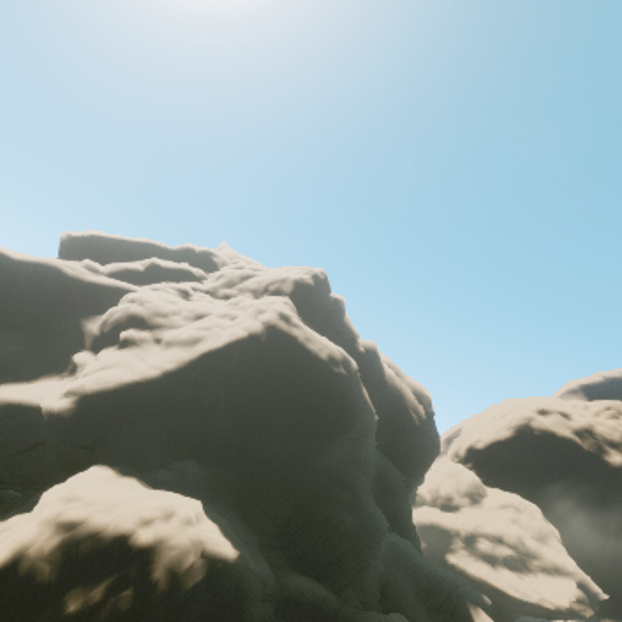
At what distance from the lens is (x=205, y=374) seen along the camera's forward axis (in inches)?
1562

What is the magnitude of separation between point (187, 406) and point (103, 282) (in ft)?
54.7

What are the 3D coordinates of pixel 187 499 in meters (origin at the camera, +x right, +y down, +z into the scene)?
(-5.84, 9.40, 28.90)

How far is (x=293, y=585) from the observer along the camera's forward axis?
31.2 m

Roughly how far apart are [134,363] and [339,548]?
1764 centimetres

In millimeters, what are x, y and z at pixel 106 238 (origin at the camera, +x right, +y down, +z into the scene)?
(-22508, -7988, 68252)

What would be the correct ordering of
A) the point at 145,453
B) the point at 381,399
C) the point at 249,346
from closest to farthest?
the point at 145,453 → the point at 249,346 → the point at 381,399

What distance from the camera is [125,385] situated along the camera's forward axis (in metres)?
36.1

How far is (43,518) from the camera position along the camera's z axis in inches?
1007

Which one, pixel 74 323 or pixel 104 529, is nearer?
pixel 104 529

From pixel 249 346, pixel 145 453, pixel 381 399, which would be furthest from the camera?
pixel 381 399

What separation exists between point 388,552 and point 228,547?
2114 cm

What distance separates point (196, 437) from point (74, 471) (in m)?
8.25

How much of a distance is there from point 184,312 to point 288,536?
765 inches

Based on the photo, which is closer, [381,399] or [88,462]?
[88,462]

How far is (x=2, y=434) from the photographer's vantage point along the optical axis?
32.9 meters

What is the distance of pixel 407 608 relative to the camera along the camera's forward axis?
39798 millimetres

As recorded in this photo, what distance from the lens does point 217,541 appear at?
26847 millimetres

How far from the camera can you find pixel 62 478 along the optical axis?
106ft

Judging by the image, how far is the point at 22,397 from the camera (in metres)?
34.5

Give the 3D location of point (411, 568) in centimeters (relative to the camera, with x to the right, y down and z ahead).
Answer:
(841, 2113, 4499)

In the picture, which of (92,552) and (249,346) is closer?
(92,552)

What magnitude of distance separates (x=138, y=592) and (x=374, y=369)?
144ft
